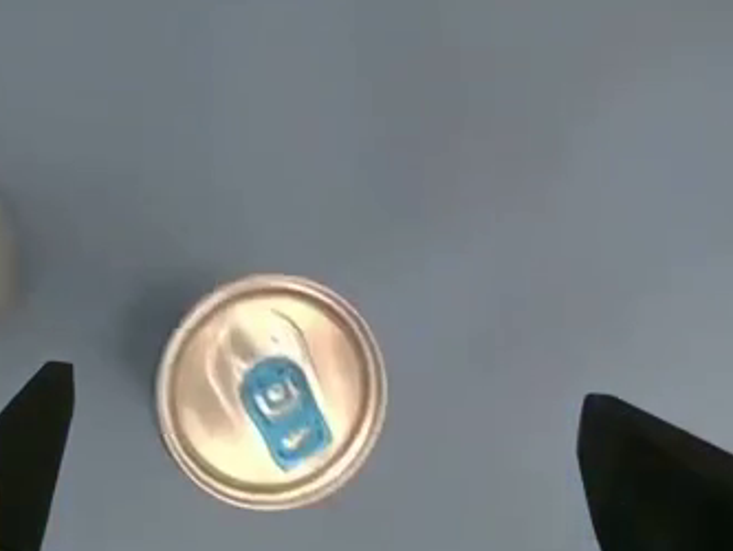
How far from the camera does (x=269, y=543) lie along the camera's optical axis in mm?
300

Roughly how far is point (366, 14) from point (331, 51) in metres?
0.025

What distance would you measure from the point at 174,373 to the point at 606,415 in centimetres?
9.8

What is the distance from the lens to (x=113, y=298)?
27.9cm

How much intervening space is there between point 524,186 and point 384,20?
0.103m

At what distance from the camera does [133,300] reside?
282 mm

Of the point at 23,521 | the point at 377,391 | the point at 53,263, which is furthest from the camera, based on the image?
the point at 53,263

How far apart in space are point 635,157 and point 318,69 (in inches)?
6.84

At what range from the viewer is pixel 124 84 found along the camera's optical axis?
28.4 centimetres

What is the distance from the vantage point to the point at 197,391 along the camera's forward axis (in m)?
0.164

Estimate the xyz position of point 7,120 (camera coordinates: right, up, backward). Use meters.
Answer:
(-0.138, 0.060, -0.267)

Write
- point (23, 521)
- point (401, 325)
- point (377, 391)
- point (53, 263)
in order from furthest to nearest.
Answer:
point (401, 325) → point (53, 263) → point (377, 391) → point (23, 521)

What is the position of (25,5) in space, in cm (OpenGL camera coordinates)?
(-13.2, 10.4, -27.1)

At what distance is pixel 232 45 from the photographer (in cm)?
30.1

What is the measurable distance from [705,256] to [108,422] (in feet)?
1.035

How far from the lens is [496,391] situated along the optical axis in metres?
0.347

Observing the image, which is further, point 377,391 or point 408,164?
point 408,164

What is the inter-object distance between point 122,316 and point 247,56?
0.397 feet

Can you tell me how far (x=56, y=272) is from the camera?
271 mm

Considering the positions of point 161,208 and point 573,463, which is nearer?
point 161,208

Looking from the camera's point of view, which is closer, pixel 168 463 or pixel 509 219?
pixel 168 463

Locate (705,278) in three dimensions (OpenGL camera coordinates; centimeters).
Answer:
(18.1, -0.2, -39.4)

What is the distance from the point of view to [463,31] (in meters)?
0.342
